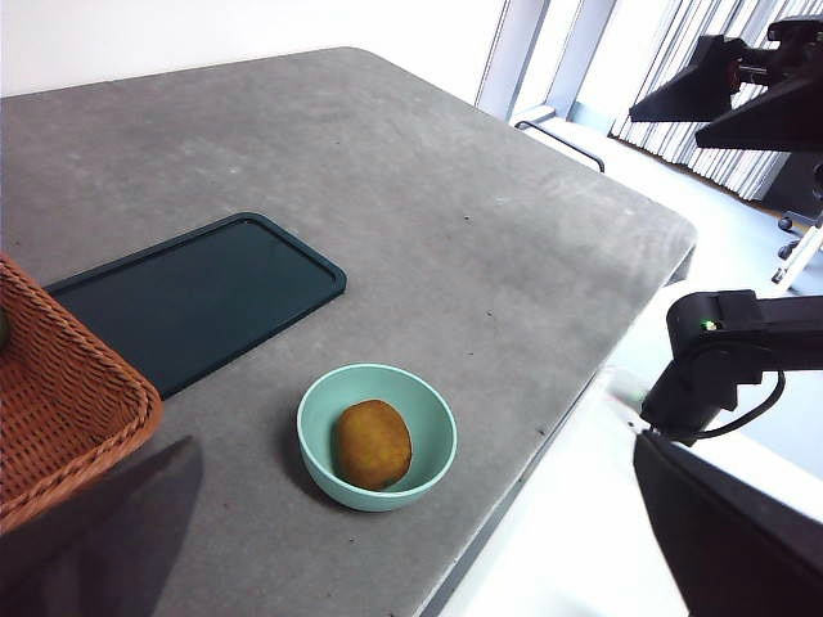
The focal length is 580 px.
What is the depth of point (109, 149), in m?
0.71
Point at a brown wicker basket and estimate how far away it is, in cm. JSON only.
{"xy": [50, 386], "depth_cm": 42.6}
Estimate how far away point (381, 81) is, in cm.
109.5
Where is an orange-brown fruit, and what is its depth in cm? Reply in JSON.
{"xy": [373, 444], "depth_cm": 43.6}
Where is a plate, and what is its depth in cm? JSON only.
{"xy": [193, 302], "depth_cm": 55.2}
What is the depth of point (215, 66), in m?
0.96
